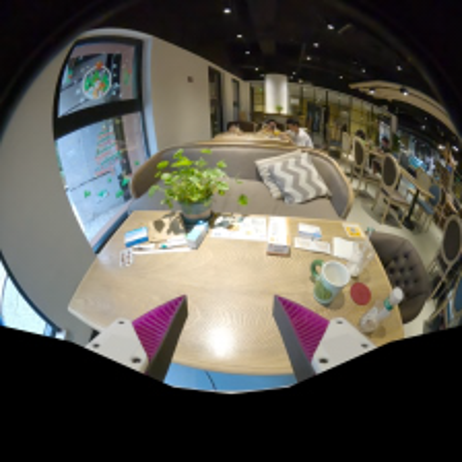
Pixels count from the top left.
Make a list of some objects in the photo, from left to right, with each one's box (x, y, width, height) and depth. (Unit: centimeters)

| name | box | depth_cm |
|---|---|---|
| blue and white box | [124, 227, 24, 21] | 64.8 |
| gray sofa | [128, 140, 225, 81] | 152.3 |
| green potted plant | [148, 148, 81, 77] | 62.4 |
| blue and white box | [186, 221, 22, 29] | 62.6 |
| gray chevron pillow | [268, 155, 64, 49] | 127.8 |
| blue and white box | [299, 223, 23, 16] | 65.2 |
| white and green mug | [311, 260, 40, 45] | 44.7 |
| white paper | [332, 237, 25, 23] | 60.5 |
| red round coaster | [351, 283, 20, 22] | 43.8 |
| wooden dining chair | [351, 138, 31, 56] | 241.1 |

